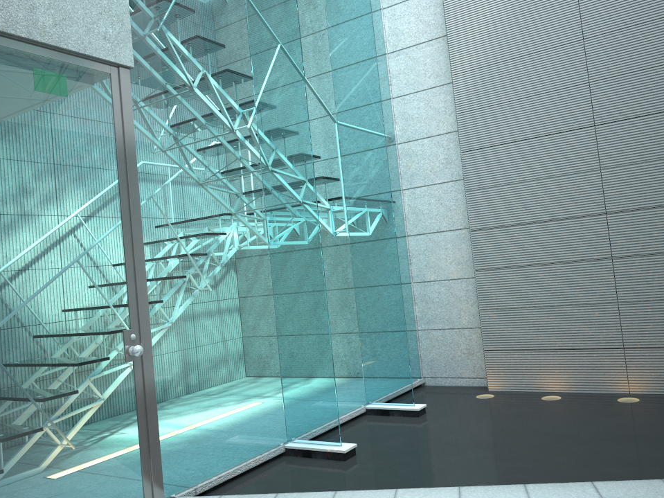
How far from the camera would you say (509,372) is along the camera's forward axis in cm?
464

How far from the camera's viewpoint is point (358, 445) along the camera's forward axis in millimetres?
3660

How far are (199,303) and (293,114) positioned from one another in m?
1.23

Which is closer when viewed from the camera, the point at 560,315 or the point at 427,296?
the point at 560,315

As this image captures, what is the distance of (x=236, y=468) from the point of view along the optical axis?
3249 mm

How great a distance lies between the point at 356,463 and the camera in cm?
331

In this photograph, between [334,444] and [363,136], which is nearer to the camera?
[334,444]

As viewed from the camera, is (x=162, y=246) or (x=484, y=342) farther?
(x=484, y=342)

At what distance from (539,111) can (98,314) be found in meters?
3.37

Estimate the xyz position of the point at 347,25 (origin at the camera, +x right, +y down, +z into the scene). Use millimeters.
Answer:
(112, -1640, 4457)

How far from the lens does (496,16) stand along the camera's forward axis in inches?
182

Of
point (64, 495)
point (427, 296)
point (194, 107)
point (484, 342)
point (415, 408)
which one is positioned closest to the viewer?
point (64, 495)

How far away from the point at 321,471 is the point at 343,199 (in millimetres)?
1960

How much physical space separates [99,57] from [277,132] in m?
1.15

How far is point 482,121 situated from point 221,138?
7.27 ft

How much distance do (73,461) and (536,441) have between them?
2.34 metres

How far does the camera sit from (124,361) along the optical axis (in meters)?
2.77

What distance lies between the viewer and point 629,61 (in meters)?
4.14

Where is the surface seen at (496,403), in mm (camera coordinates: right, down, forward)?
(1151, 1082, 4330)

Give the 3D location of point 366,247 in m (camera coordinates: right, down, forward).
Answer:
(0.25, -0.01, 4.41)

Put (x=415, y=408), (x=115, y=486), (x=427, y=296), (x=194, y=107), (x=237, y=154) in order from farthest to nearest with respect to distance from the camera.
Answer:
(x=427, y=296) → (x=415, y=408) → (x=237, y=154) → (x=194, y=107) → (x=115, y=486)

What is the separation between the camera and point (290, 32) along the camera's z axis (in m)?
3.57

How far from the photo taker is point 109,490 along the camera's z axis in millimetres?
2638
